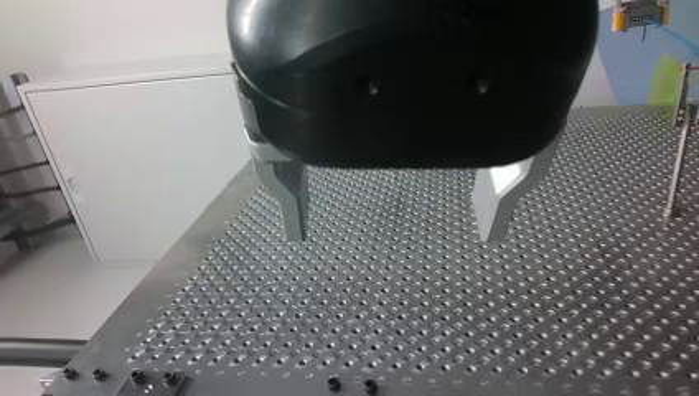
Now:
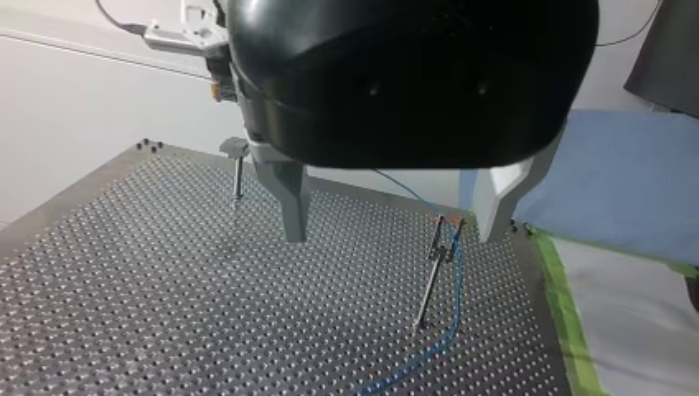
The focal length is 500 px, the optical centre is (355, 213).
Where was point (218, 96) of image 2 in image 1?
hidden
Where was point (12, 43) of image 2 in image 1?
[124, 88]
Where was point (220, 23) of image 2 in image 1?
out of view
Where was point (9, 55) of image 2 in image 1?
[123, 100]
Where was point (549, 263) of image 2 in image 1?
out of view
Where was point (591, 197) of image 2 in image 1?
out of view
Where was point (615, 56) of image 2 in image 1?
out of view
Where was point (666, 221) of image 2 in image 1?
out of view
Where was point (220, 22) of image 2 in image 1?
out of view
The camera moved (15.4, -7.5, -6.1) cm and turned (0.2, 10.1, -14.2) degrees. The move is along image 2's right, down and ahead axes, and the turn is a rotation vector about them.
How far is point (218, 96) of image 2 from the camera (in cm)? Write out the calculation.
Match in image 1: hidden, so can't triangulate
Depth by eye: about 73.3 cm
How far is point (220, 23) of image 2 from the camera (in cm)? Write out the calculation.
Match in image 1: out of view, so can't triangulate
Depth by eye: about 57.3 cm
